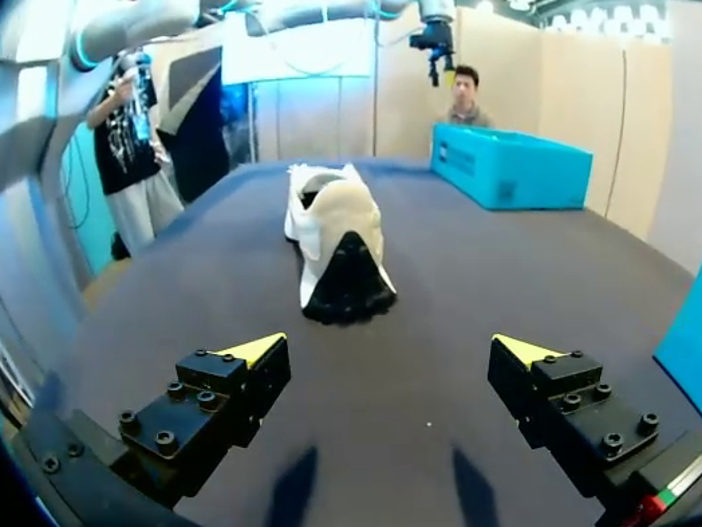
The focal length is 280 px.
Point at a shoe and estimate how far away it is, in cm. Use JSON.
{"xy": [334, 236], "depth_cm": 22.5}
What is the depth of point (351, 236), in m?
0.22
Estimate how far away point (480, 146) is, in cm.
53.4
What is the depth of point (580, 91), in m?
1.70
